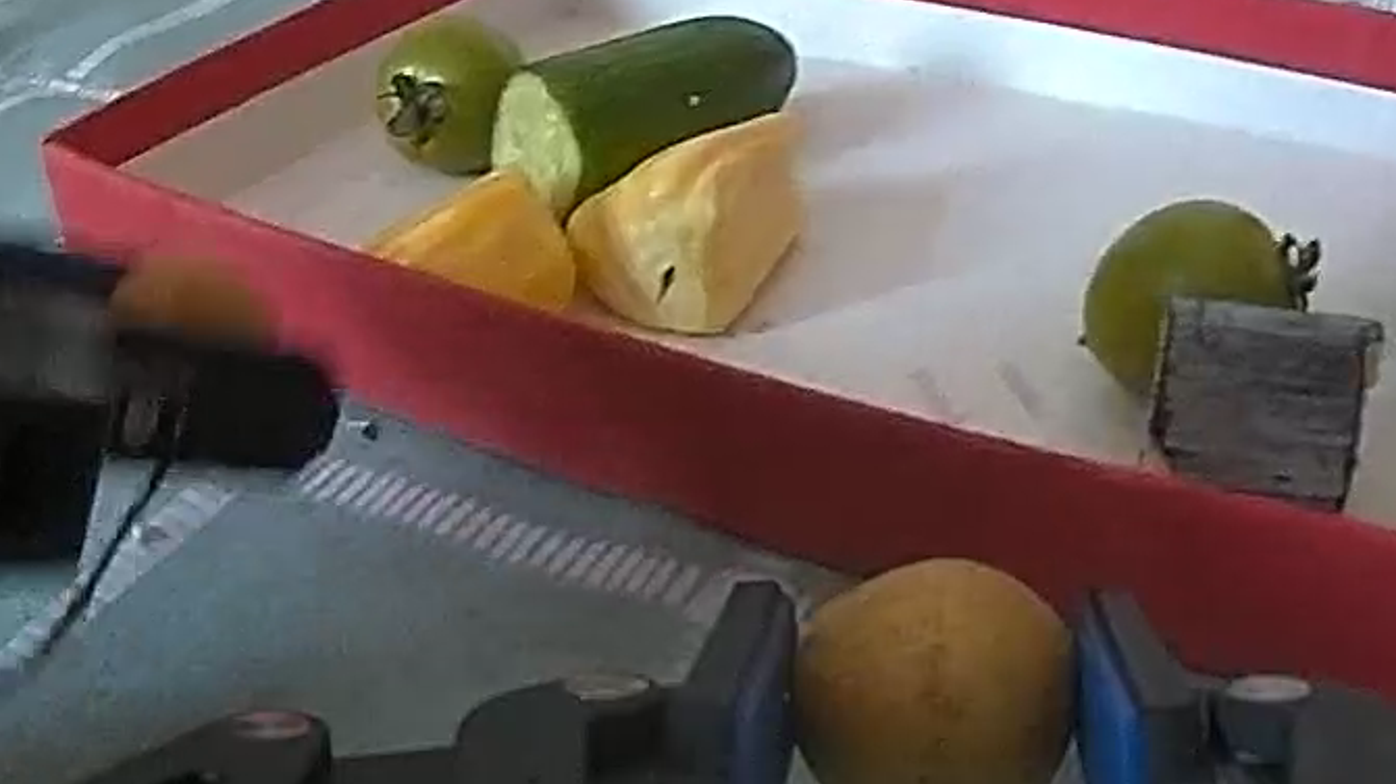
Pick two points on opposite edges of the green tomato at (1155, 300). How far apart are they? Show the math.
Actual size ≈ 3.7 cm
Edge pixels: (1084, 343), (1272, 233)
Apparent size = √((1272 − 1084)² + (343 − 233)²) = 218 px
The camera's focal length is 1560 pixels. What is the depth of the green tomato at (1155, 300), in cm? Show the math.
Depth = focal length × actual size / apparent size = 1560 × 3.7 / 218 = 26.5 cm
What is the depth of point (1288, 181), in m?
0.337
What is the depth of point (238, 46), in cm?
31.7
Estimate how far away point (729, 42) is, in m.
0.329
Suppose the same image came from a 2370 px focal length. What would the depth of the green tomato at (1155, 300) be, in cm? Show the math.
Depth = focal length × actual size / apparent size = 2370 × 3.7 / 218 = 40.2 cm
